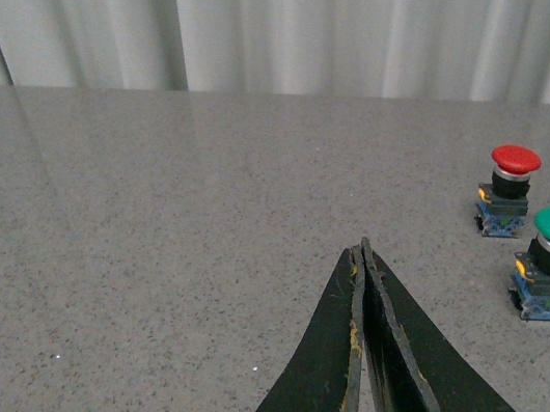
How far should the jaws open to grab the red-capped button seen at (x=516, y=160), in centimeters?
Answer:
3.6 cm.
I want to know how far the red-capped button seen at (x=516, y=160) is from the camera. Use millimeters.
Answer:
332 mm.
